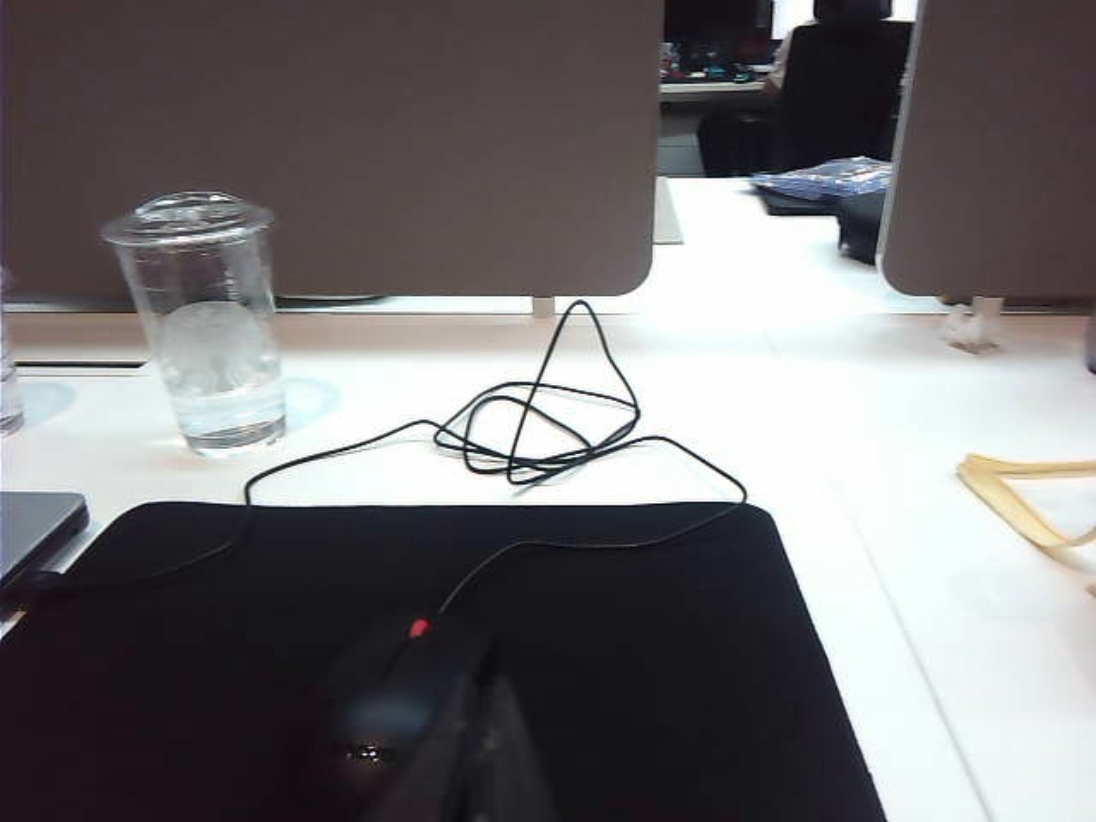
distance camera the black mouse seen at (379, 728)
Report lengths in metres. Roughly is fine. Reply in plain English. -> The depth is 0.26 m.
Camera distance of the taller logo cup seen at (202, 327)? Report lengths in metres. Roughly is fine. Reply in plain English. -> About 0.46 m from the camera.
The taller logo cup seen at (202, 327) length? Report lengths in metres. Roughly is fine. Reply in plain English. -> Maybe 0.16 m.
